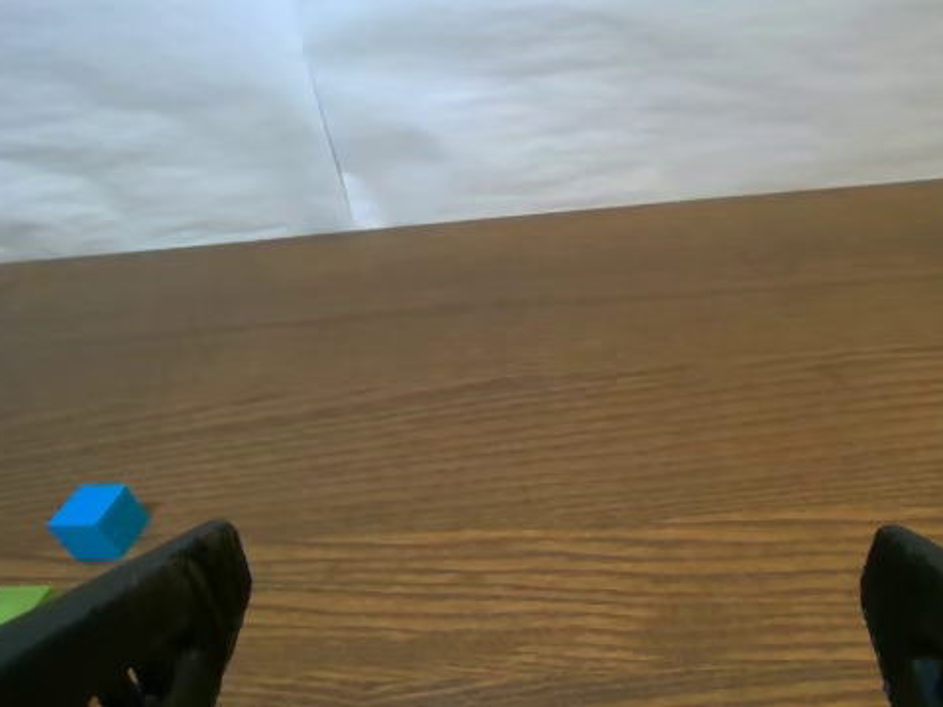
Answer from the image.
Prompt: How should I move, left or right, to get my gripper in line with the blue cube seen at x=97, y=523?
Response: left

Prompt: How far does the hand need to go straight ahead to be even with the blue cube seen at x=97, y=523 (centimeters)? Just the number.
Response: 15.9

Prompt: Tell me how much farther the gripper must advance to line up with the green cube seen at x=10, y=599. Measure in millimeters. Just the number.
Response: 115

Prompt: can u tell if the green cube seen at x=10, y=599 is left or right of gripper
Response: left

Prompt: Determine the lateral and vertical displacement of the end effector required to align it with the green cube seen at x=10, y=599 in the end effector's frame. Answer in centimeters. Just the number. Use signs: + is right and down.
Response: (-23.4, 14.7)

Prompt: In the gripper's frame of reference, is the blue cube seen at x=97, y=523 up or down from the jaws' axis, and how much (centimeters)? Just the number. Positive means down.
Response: 14.4

